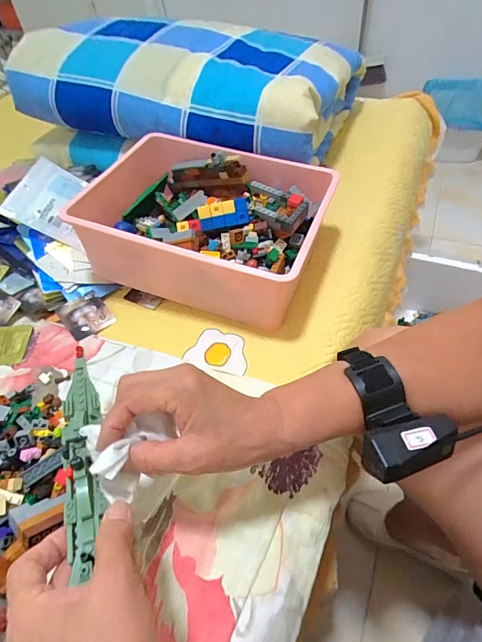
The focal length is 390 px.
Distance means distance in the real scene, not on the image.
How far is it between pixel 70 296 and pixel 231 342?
24.3 cm

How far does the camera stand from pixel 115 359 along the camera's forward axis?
18.86 inches

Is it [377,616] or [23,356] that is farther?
[377,616]

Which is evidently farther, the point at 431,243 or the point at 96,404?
the point at 431,243

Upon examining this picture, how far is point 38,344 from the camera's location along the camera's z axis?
20.02 inches

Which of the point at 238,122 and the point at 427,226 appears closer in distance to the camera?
the point at 238,122

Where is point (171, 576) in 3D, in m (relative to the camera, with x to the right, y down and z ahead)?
(-0.058, 0.213, 0.323)

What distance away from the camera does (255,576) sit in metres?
0.32

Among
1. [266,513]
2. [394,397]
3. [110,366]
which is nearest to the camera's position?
[394,397]

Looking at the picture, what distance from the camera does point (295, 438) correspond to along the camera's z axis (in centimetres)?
28.6

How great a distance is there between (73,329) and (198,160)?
30.2cm

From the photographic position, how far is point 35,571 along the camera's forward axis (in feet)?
0.78

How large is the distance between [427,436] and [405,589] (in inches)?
23.16

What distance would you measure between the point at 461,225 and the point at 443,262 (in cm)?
52.4

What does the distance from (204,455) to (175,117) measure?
20.89 inches

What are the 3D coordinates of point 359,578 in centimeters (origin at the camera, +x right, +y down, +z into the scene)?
(21.5, 46.7, 70.3)

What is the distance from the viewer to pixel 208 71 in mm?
595

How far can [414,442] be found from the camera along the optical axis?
0.907 feet

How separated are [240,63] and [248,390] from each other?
0.50m

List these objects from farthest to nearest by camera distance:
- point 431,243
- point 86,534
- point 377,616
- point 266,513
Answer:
1. point 431,243
2. point 377,616
3. point 266,513
4. point 86,534

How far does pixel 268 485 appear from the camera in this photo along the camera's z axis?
1.189 feet

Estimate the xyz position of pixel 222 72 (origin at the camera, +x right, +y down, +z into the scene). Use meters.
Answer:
(-0.029, -0.382, 0.596)

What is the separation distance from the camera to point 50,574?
0.25 meters
